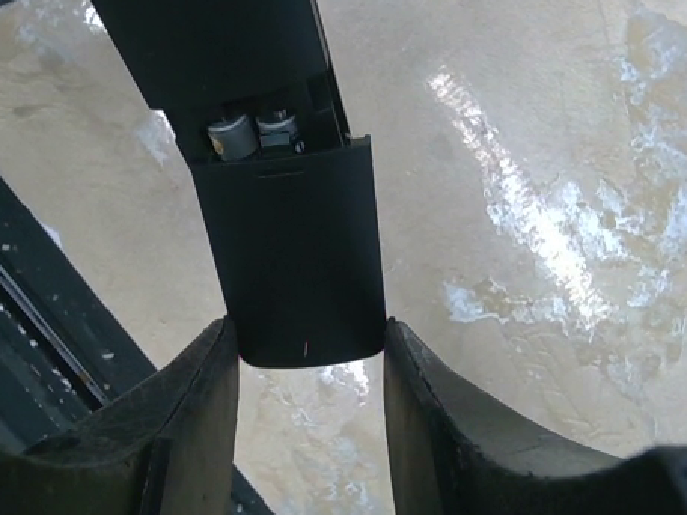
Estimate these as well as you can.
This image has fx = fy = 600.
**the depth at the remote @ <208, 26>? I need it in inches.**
4.1

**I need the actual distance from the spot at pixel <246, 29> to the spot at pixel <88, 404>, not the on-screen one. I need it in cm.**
24.7

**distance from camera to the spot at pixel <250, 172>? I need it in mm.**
121

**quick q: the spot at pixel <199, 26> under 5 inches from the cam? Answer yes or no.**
Yes

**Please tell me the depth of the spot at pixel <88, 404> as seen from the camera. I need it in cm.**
29.3

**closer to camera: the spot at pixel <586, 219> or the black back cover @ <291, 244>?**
black back cover @ <291, 244>

